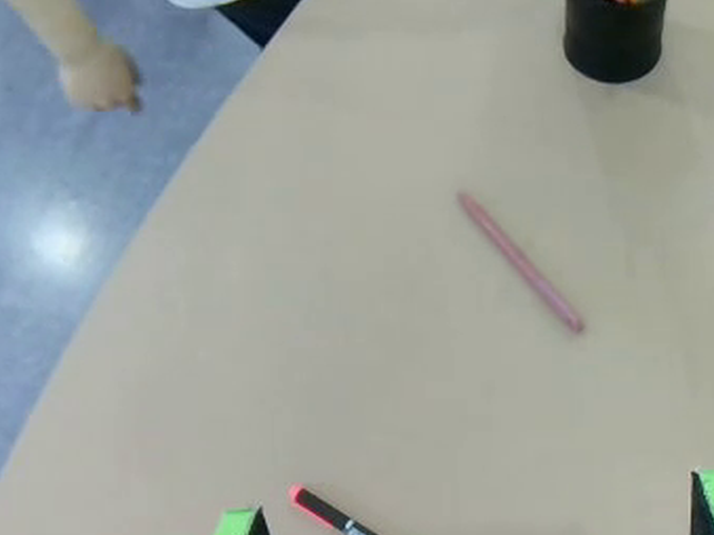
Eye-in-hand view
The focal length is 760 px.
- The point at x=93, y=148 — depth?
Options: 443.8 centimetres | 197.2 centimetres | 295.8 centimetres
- 197.2 centimetres
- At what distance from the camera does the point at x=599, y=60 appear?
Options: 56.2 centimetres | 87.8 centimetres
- 56.2 centimetres
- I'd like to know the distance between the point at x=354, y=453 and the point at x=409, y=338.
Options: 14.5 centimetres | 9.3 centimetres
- 9.3 centimetres
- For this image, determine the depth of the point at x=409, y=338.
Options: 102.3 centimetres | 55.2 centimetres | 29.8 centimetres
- 55.2 centimetres
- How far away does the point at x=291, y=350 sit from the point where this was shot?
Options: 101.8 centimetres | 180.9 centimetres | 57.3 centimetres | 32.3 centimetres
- 57.3 centimetres
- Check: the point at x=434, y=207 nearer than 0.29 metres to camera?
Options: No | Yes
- No
